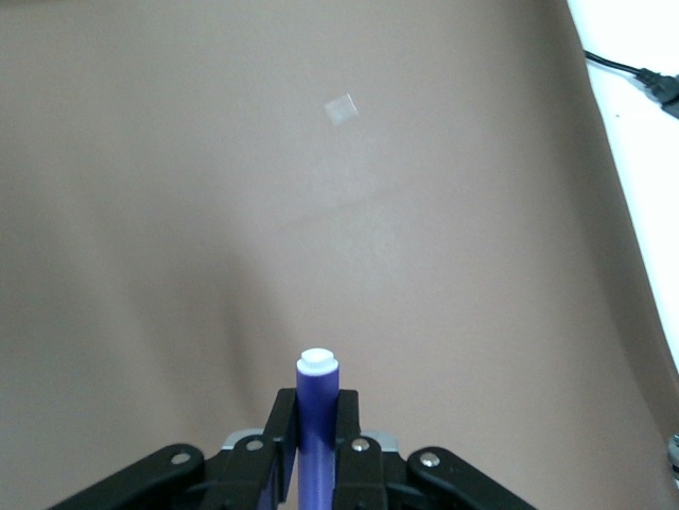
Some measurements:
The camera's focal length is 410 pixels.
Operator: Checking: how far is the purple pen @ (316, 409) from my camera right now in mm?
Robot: 144
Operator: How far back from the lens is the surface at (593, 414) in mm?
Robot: 476
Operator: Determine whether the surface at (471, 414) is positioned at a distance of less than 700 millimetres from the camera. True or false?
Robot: true
